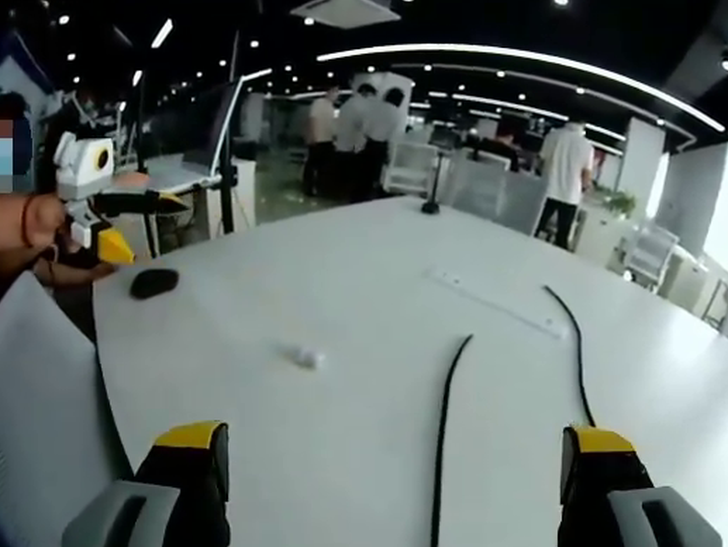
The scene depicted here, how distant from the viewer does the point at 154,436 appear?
0.218 metres

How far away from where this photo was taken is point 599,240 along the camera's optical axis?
2.434 metres

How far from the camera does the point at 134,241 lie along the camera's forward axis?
1434mm

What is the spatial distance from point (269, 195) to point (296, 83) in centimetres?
287.6

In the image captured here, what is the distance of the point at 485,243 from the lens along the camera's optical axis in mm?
818

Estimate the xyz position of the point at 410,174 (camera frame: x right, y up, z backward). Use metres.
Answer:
(0.487, 1.069, -3.060)

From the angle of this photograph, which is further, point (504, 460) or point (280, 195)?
point (280, 195)

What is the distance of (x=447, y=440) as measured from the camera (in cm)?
26.4

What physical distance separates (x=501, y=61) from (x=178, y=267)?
5.855 m

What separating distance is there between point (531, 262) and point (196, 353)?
2.622ft

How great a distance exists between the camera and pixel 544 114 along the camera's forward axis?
431.3 centimetres

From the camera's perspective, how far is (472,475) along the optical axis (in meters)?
0.224

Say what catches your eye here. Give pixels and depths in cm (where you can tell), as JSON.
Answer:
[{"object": "gland", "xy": [307, 360], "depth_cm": 35.5}, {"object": "cable", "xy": [440, 458]}]

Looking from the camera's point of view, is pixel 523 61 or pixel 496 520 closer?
pixel 496 520

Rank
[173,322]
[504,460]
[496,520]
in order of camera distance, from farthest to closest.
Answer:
[173,322], [504,460], [496,520]

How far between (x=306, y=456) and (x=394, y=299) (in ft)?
1.016

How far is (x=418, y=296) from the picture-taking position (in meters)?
0.519

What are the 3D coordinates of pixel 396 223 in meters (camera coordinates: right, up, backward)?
(0.096, 0.150, -0.883)
